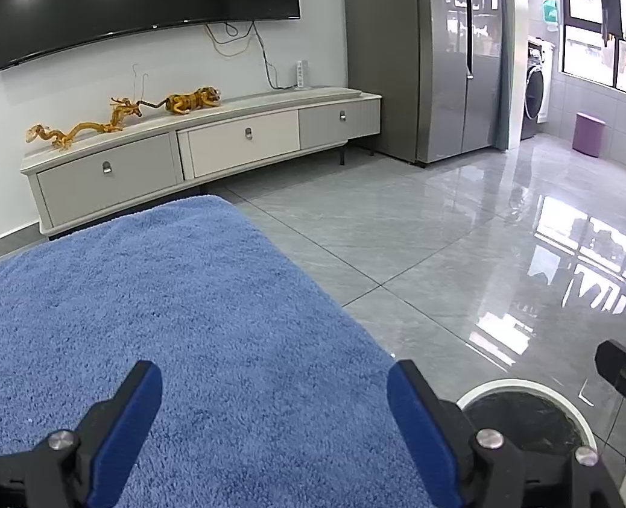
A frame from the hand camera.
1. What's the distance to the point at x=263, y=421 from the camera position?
roughly 21.8 cm
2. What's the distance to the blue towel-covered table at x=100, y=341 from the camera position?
roughly 26.8 cm
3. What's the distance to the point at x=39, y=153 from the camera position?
roughly 116.6 cm
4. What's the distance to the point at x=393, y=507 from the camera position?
roughly 16.6 cm
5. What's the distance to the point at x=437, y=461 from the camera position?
roughly 7.4 cm
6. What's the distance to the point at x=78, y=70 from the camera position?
roughly 120.9 cm
